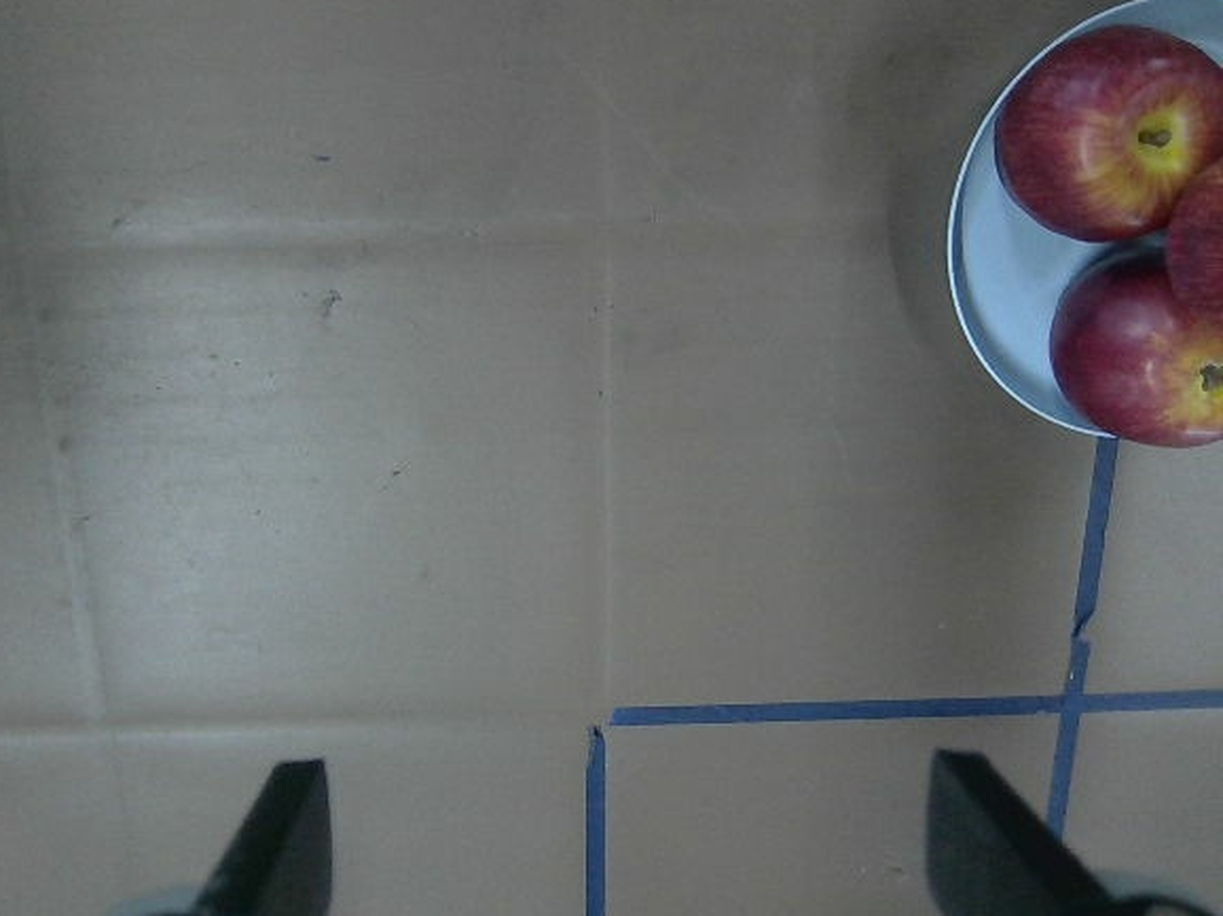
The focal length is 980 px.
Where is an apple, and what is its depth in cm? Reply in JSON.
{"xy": [1111, 119], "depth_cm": 34.5}
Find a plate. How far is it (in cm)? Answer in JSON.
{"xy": [1014, 267], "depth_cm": 42.2}
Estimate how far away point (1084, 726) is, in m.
0.487
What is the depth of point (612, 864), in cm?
50.3
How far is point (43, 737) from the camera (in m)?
0.475
